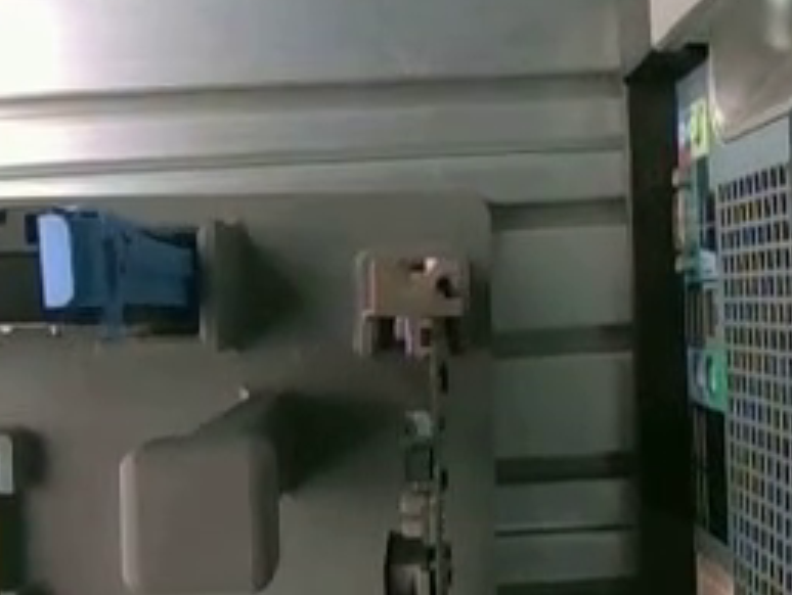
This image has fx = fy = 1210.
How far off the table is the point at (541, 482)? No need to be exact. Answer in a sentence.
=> Its height is 0 mm.
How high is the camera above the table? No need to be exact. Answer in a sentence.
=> It's 378 mm up.
